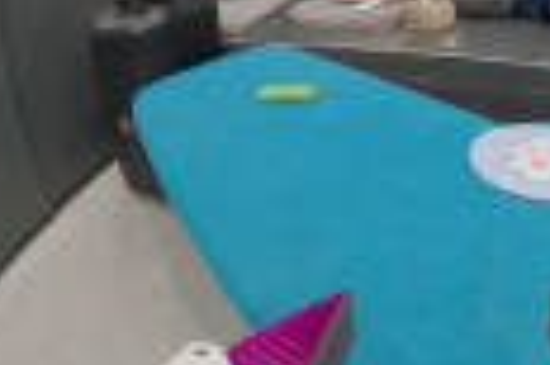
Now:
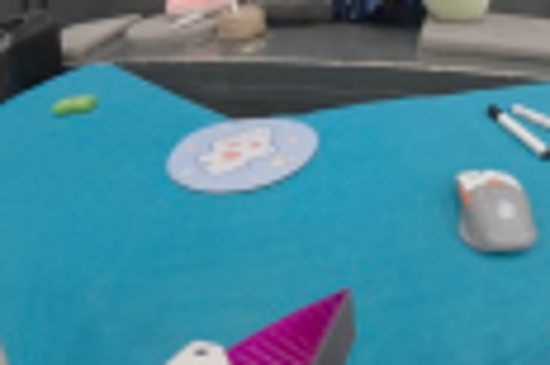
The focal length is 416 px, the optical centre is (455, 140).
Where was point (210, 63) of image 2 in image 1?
[420, 56]
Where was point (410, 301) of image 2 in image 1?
out of view
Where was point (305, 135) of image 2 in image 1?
out of view
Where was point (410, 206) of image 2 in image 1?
out of view
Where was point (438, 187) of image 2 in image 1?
out of view
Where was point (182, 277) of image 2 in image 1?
out of view
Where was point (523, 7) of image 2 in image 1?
out of view
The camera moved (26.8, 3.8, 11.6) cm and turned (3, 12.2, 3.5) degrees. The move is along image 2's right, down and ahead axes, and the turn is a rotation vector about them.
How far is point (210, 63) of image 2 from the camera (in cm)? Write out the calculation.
Match in image 1: (420, 56)
Lens distortion: too large to triangulate
Estimated depth ≈ 83.2 cm
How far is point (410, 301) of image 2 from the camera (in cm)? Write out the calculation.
Match in image 1: out of view, so can't triangulate
Estimated depth ≈ 30.3 cm
